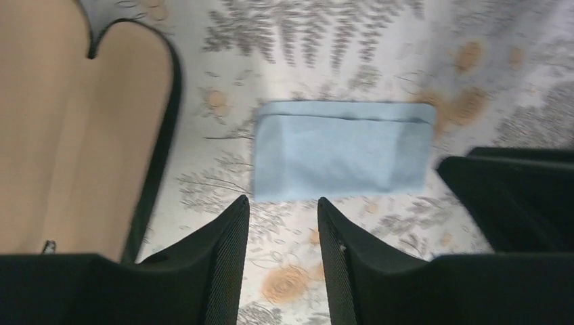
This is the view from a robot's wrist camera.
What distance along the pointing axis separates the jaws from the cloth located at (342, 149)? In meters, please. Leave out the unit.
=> 0.06
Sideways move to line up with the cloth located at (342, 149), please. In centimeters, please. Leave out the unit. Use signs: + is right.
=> 4
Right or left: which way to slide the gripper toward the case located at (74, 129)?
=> left
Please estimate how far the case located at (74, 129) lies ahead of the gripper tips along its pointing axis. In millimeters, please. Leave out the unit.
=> 36
